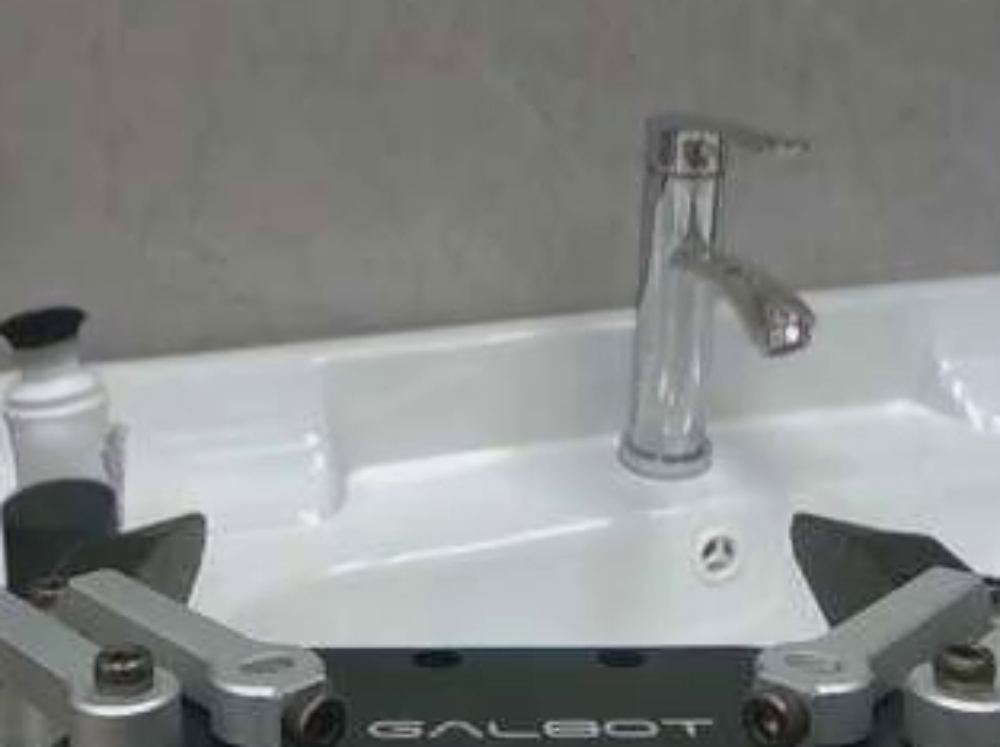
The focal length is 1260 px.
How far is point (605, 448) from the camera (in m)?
0.706
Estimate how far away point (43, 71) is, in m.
0.639
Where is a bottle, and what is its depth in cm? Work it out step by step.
Position in the image: (59, 407)
Edges: (4, 415), (108, 395)
Size in pixels = sqrt((108 - 4)^2 + (415 - 395)^2) = 106 px
Actual size ≈ 3.8 cm
Depth = focal length * actual size / size in pixels = 1260 * 3.8 / 106 = 45.2 cm
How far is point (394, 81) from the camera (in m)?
0.683
